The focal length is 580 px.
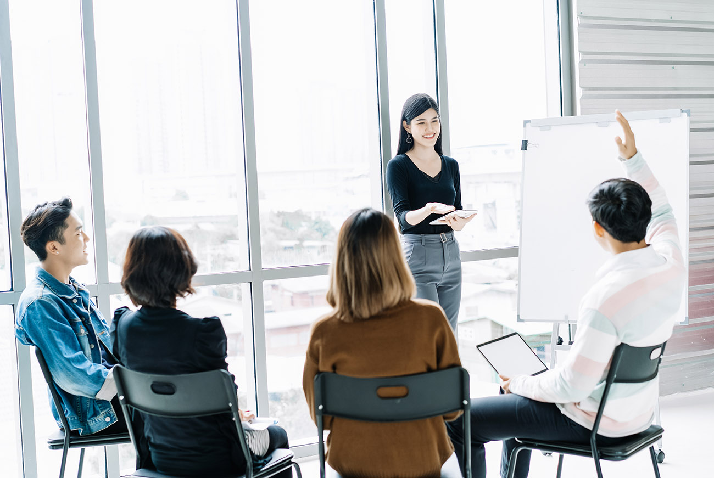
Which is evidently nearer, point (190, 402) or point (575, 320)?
point (190, 402)

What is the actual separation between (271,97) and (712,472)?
8.91ft

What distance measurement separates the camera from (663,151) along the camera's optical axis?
9.06 feet

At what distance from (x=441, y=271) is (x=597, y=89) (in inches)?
60.6

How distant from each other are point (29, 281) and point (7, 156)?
0.60 metres

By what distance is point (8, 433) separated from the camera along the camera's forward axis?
99.9 inches

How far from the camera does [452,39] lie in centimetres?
328

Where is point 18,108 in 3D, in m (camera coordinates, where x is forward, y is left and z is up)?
(2.51, 1.45, 0.56)

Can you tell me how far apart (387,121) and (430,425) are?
1.92m

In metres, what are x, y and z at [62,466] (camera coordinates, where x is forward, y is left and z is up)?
(2.01, 1.01, -0.79)

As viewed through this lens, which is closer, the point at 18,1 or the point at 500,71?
the point at 18,1

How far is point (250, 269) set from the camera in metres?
2.89

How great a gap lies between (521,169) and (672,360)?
163 centimetres

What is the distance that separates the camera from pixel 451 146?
332cm

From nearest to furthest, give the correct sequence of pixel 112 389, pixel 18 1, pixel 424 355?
pixel 424 355, pixel 112 389, pixel 18 1

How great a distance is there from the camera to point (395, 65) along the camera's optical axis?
10.5 feet

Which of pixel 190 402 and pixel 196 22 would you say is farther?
pixel 196 22

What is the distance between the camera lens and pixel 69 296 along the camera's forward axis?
2096 mm

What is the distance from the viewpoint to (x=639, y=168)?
2221mm

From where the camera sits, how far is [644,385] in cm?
178

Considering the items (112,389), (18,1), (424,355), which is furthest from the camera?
(18,1)

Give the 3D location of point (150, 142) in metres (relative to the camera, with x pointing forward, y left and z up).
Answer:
(2.74, 0.97, 0.45)

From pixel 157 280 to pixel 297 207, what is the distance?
1.39m
